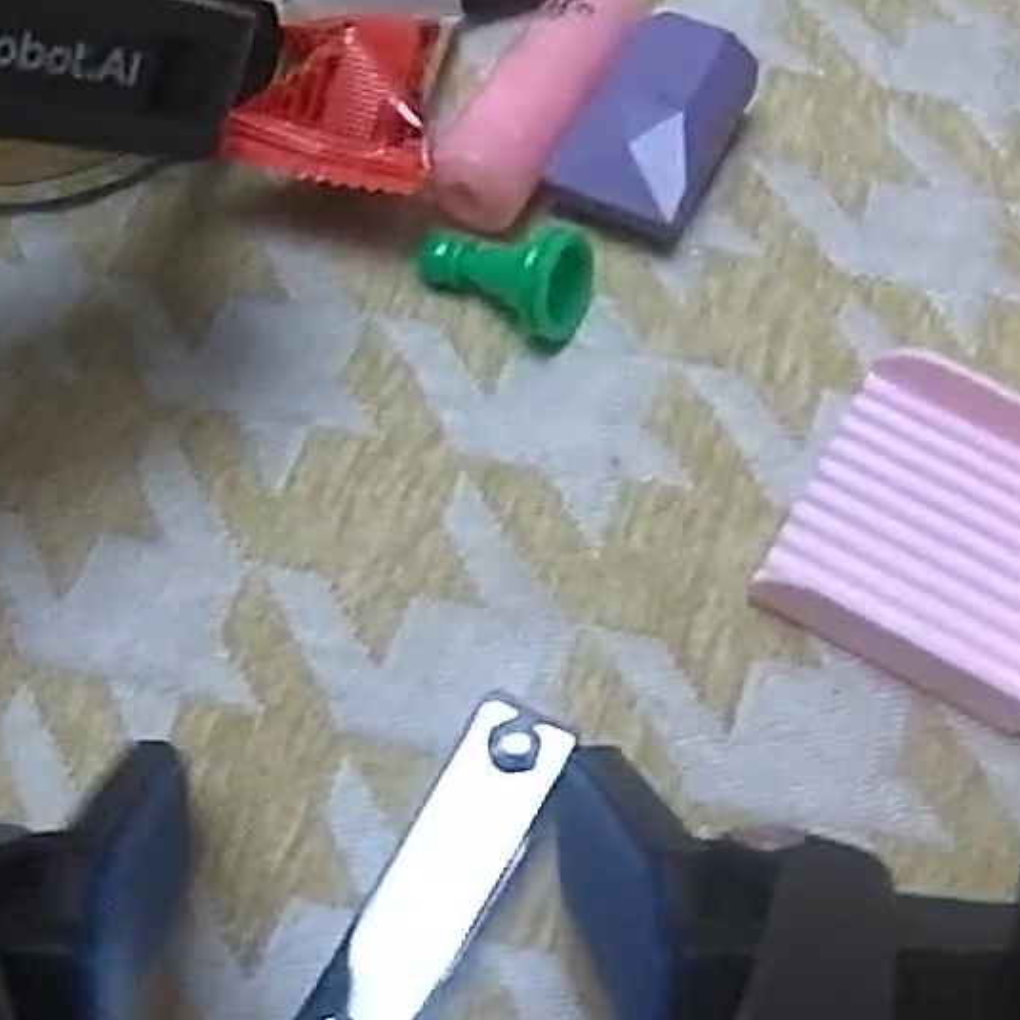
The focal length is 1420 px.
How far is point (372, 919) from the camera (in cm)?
16.0
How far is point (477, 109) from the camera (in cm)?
21.4
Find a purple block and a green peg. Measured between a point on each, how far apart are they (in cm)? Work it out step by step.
Purple block: pixel (635, 163), depth: about 20.8 cm
Green peg: pixel (540, 275), depth: about 19.7 cm
Difference in the image plane: about 2.5 cm
Depth difference = 20.8 - 19.7 = 1.1 cm
Total distance = sqrt(difference in the image plane^2 + depth difference^2) = sqrt(2.5^2 + 1.1^2) = 2.7 cm
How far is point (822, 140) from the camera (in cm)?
22.3
